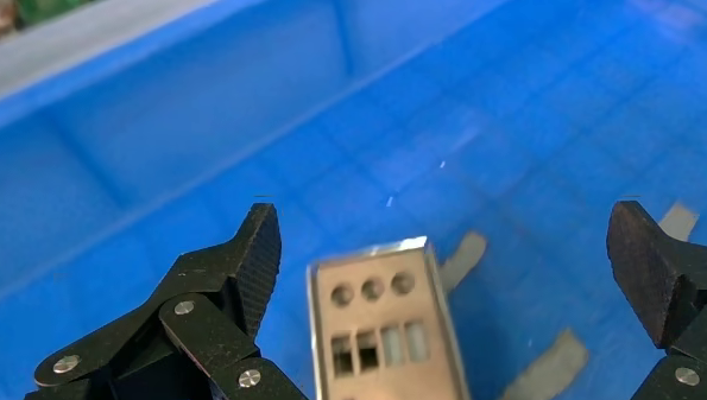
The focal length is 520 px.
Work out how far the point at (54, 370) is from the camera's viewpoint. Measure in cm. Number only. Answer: 9.7
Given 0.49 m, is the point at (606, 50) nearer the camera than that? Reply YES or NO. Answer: YES
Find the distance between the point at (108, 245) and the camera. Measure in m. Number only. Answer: 0.265
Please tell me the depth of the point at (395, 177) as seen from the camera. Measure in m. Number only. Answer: 0.263
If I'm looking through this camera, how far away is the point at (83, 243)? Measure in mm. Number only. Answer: 263
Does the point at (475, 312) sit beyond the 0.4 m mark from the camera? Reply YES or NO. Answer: NO
